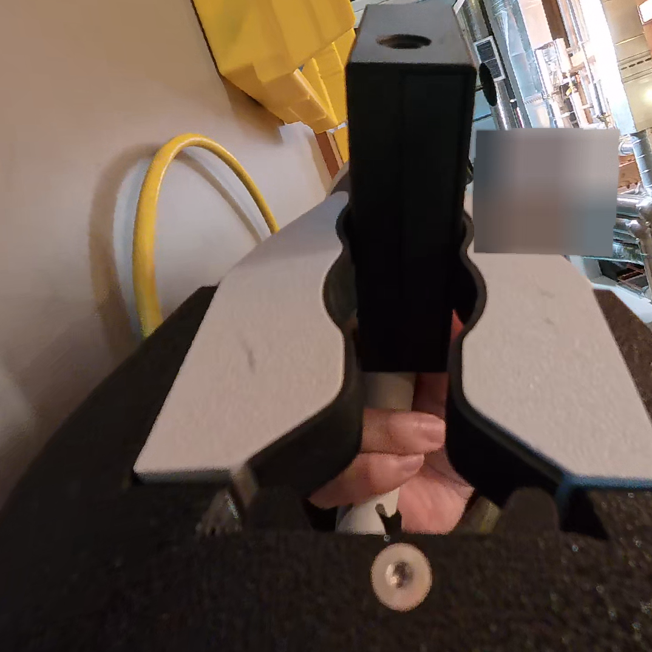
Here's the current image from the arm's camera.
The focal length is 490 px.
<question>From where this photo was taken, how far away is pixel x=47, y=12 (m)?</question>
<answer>0.168 m</answer>
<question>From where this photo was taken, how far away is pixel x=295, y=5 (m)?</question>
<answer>0.304 m</answer>
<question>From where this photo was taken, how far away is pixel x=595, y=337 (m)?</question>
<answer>0.077 m</answer>
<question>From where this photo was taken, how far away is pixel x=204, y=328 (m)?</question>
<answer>0.090 m</answer>
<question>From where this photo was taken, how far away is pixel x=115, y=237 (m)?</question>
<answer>0.170 m</answer>
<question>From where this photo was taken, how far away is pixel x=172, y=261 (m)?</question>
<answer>0.200 m</answer>
